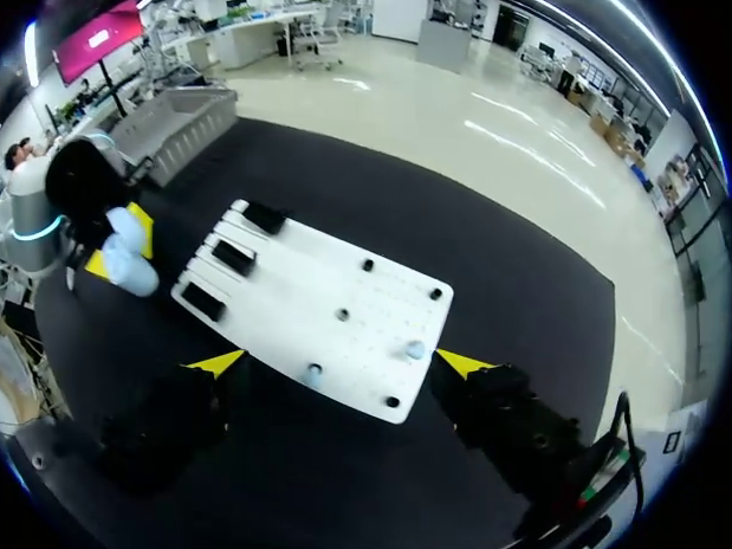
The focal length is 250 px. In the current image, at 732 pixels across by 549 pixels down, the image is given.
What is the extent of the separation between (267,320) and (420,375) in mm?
164

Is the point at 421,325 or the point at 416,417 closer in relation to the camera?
the point at 416,417

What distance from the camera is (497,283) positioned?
0.285 metres

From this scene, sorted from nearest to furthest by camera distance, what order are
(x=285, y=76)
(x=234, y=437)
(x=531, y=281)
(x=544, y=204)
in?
(x=234, y=437)
(x=531, y=281)
(x=544, y=204)
(x=285, y=76)

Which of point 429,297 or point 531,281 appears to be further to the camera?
point 531,281

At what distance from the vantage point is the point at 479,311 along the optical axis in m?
0.268

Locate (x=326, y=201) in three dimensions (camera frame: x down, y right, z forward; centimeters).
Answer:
(-9.4, -5.0, 31.1)

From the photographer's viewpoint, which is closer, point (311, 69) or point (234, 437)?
point (234, 437)

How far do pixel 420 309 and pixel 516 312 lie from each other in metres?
0.132

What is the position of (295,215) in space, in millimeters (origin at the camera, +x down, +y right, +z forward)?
(-73, -88, 298)

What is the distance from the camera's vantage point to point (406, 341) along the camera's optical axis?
244 millimetres

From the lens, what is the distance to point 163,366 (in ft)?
0.660

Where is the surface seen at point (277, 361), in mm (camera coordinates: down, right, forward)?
(86, -85, 223)

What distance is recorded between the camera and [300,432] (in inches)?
7.82

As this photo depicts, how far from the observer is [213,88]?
1.131 feet

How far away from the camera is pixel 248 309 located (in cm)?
24.1

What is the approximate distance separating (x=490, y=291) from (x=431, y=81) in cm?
300.9

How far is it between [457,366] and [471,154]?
1.894 m

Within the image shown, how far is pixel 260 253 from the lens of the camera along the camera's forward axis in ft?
0.883

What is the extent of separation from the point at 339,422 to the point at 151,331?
0.801 ft

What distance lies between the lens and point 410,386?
226 mm

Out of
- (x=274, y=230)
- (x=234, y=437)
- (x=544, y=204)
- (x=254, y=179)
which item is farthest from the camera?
(x=544, y=204)

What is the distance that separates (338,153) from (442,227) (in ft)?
0.644
